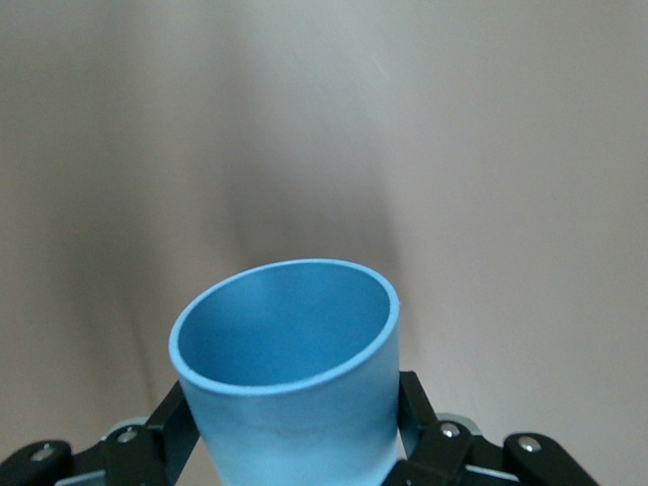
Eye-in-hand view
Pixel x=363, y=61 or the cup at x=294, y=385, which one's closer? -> The cup at x=294, y=385 is closer to the camera.
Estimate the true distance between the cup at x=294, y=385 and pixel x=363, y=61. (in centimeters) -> About 23.7 cm, straight-line.
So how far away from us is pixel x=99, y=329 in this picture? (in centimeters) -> Close to 26.6 cm.
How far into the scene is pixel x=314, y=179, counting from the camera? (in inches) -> It's 10.5 in away.
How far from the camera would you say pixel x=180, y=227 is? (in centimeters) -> That's 27.1 cm.
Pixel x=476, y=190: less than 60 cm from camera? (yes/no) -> Yes.
